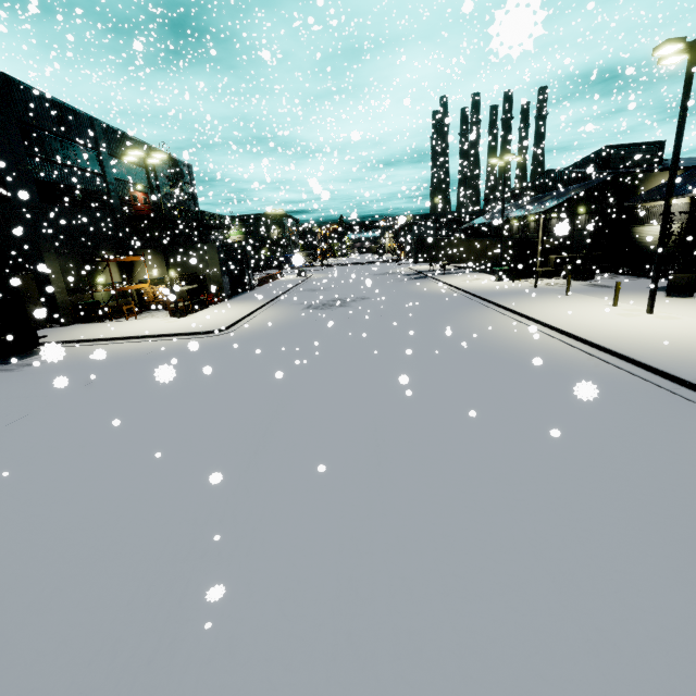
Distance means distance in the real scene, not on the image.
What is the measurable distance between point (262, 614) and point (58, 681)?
6.61 ft

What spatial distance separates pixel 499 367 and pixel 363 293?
20.9 m

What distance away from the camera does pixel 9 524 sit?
5.73 metres

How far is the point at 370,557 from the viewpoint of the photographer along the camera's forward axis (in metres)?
4.61

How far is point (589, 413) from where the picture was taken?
7820 millimetres

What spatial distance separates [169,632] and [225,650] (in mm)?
749

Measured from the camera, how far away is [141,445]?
7.94 metres

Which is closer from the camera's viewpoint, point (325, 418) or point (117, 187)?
point (325, 418)

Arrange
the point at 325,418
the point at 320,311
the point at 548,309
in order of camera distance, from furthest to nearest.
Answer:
the point at 320,311 > the point at 548,309 > the point at 325,418

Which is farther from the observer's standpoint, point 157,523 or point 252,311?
point 252,311

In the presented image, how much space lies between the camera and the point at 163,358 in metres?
14.9

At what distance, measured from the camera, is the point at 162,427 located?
869cm

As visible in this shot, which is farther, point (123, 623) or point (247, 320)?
point (247, 320)

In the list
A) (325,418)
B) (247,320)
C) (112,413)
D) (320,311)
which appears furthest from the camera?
(320,311)

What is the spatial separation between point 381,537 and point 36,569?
15.8ft

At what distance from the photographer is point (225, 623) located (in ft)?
12.9

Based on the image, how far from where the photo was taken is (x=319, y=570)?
448cm

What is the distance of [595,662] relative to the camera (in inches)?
131

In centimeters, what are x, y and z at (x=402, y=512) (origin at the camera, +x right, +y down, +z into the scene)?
(84, 253, 534)

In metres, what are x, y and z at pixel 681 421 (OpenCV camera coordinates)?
(6.94, 1.53, 7.25)

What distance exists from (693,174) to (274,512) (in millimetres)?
37563

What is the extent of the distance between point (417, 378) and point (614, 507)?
19.3 feet

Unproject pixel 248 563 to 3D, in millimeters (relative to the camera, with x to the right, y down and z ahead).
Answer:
(-1331, 2888, 4656)
